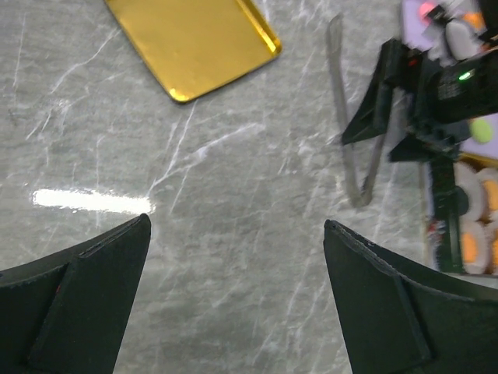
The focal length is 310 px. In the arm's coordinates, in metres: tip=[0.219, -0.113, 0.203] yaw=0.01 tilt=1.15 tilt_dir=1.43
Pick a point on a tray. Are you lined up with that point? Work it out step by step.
Tray: pixel (198, 46)
Spot straight below the gripper: (185, 246)
Gap right in the image ≈ 0.000 m
Gap up in the image ≈ 0.250 m
Image right, in the arm's axes = (cos(yaw), sin(yaw)) = (cos(0.01), sin(0.01)) = (1.000, 0.010)
Image up, in the arm's axes = (-sin(yaw), cos(yaw)) = (-0.010, 1.000)
Move = gap right × image right + gap up × image up = 0.000 × (1.000, 0.010) + 0.250 × (-0.010, 1.000) = (-0.003, 0.250) m
Target = tip + move = (0.219, -0.113) + (-0.003, 0.250) = (0.216, 0.137) m
Distance to move = √((-0.003)² + 0.250²) = 0.250 m
Lined up (within 0.02 m)? 0.250 ≥ 0.02, so no
